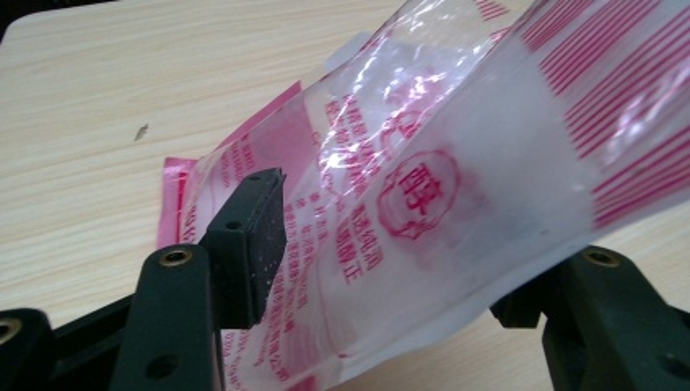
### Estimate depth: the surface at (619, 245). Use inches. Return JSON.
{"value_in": 7.1}

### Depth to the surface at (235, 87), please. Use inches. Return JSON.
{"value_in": 10.4}

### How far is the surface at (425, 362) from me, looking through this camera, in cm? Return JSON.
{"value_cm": 14.7}

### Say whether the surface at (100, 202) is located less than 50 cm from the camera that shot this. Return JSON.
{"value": true}

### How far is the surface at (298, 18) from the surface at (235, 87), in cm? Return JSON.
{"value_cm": 11.4}

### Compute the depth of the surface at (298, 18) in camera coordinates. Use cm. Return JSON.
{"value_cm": 33.1}

